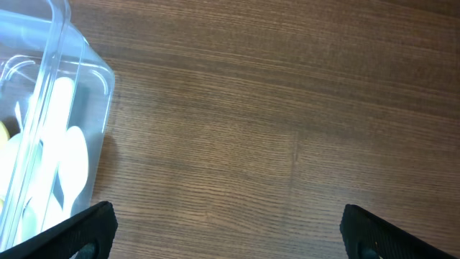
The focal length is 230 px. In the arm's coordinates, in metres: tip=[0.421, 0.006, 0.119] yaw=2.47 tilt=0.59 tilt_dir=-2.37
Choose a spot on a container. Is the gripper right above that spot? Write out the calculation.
Container: pixel (69, 93)
Going straight down, the gripper lands at: (216, 186)
Gap right in the image ≈ -0.139 m
Gap up in the image ≈ 0.086 m
Image right, in the arm's axes = (cos(yaw), sin(yaw)) = (cos(2.47), sin(2.47)) = (-0.783, 0.622)
Image up, in the arm's axes = (-sin(yaw), cos(yaw)) = (-0.622, -0.783)
Move = gap right * image right + gap up * image up = -0.139 * (-0.783, 0.622) + 0.086 * (-0.622, -0.783) = (0.055, -0.154) m
Target = tip + move = (0.421, 0.006) + (0.055, -0.154) = (0.476, -0.148) m
Distance to move = sqrt(0.055^2 + (-0.154)^2) = 0.164 m
Lined up (within 0.02 m)? 0.164 >= 0.02, so no
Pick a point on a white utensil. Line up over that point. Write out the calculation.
White utensil: pixel (74, 157)
Going straight down, the gripper lands at: (216, 186)
Gap right in the image ≈ -0.123 m
Gap up in the image ≈ 0.026 m
Image right, in the arm's axes = (cos(yaw), sin(yaw)) = (cos(2.47), sin(2.47)) = (-0.783, 0.622)
Image up, in the arm's axes = (-sin(yaw), cos(yaw)) = (-0.622, -0.783)
Move = gap right * image right + gap up * image up = -0.123 * (-0.783, 0.622) + 0.026 * (-0.622, -0.783) = (0.080, -0.097) m
Target = tip + move = (0.421, 0.006) + (0.080, -0.097) = (0.501, -0.091) m
Distance to move = sqrt(0.080^2 + (-0.097)^2) = 0.126 m
Lined up before moving (within 0.02 m)? 0.126 >= 0.02, so no
